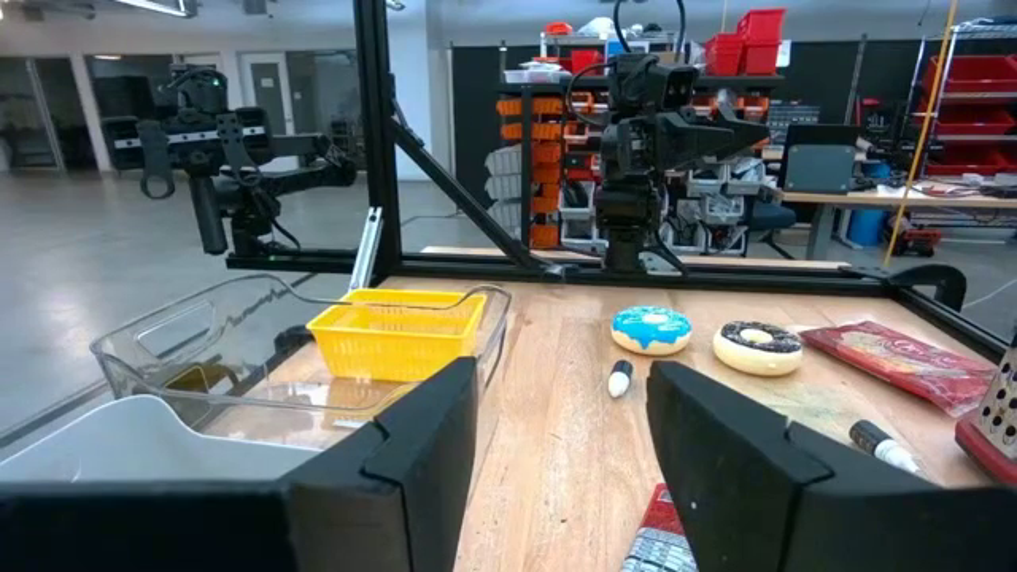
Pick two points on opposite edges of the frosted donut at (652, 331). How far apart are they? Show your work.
Real size ~ 8.0 cm
Edges: (612, 331), (690, 331)
Size in the image = 690 - 612 = 78 px
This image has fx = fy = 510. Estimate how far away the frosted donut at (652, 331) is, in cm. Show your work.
Distance from the camera = focal length * real size / size in the image = 510 * 8.0 / 78 = 52.3 cm
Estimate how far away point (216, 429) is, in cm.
41.0
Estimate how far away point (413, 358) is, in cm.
46.7
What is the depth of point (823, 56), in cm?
403.5
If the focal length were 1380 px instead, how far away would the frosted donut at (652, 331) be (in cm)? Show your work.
Distance from the camera = focal length * real size / size in the image = 1380 * 8.0 / 78 = 141.5 cm
